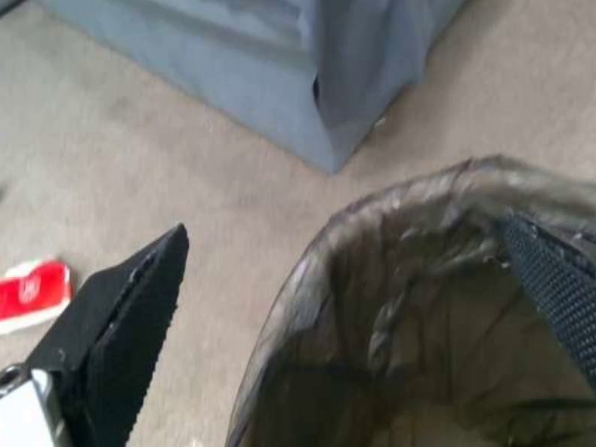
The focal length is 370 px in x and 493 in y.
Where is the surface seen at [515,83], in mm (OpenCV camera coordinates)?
(382, -185, 631)

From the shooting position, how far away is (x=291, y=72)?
50.6 centimetres

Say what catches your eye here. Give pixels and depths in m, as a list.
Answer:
- flat red-white wrapper (22, 297): 0.559 m

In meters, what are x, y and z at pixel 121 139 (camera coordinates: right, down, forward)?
(-0.345, -0.123, 0.729)

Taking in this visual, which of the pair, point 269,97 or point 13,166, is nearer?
point 269,97

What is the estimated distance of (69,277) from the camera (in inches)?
22.34

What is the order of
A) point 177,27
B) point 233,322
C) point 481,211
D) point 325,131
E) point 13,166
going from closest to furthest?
point 481,211, point 233,322, point 325,131, point 177,27, point 13,166

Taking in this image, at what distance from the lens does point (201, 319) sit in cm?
48.0

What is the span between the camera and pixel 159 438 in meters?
0.411

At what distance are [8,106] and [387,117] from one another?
35.95 inches

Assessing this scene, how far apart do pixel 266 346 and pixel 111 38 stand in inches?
38.26

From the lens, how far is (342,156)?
58.8 centimetres

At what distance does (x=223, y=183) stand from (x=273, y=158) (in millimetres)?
87

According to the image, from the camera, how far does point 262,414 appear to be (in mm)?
181

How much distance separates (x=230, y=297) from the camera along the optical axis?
0.488m

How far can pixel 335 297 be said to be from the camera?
0.222m

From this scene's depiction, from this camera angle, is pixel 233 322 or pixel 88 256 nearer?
pixel 233 322

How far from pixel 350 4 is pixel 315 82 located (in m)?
0.078
